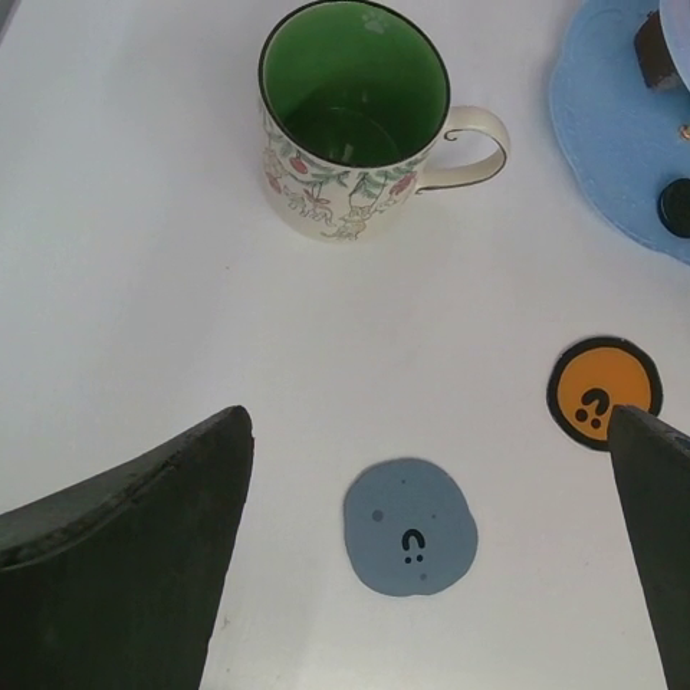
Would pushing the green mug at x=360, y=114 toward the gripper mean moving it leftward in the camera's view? No
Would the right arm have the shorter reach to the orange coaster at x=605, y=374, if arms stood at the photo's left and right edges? Yes
